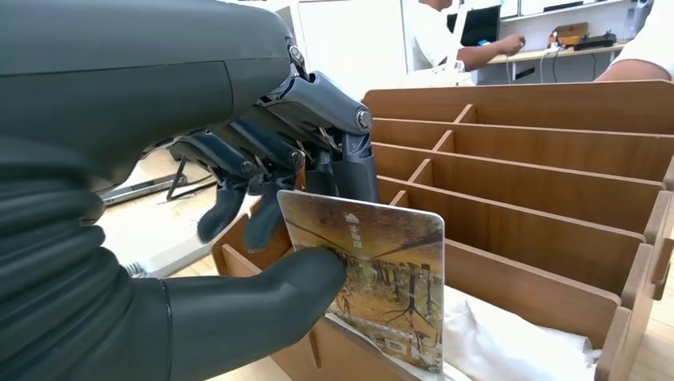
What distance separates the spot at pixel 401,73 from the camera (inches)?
19.4 in

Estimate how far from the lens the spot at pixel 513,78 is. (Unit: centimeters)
199.6 cm

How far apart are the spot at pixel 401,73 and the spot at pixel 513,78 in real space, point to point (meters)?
1.842 m

